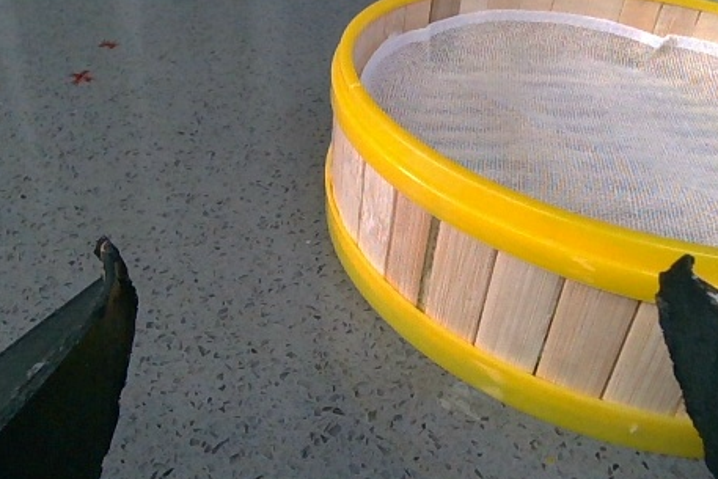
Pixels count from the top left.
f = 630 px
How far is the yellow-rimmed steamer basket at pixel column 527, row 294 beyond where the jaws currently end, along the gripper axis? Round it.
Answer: roughly 5 cm
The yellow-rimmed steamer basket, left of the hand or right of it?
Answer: right
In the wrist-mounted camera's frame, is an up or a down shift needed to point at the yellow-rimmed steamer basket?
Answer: down
